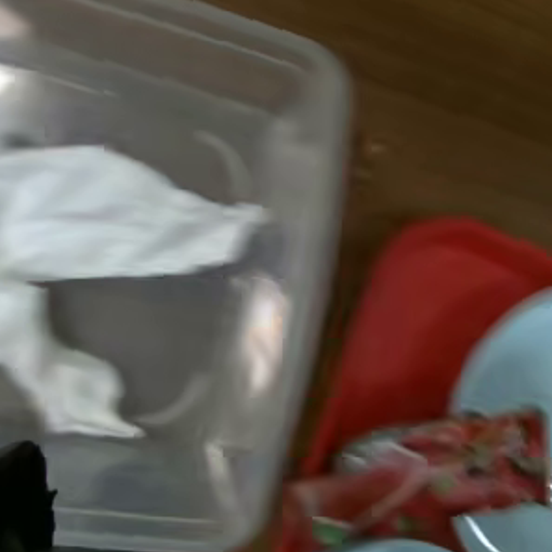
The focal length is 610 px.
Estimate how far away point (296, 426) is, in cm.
31.3
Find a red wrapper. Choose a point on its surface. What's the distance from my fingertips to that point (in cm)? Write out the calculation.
Where the fingertips would meet: at (338, 472), depth ≈ 9.5 cm
Red wrapper: at (426, 473), depth ≈ 29.4 cm
Forward = object depth - fingertip depth = 29.4 - 9.5 = 19.9 cm
Right of the fingertips ≈ 4.1 cm
Down from the fingertips ≈ 7.1 cm
Total distance = √(forward² + right² + down²) = √(19.9² + 4.1² + 7.1²) = 21.5 cm
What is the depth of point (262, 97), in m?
0.29
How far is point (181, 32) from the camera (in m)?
0.21
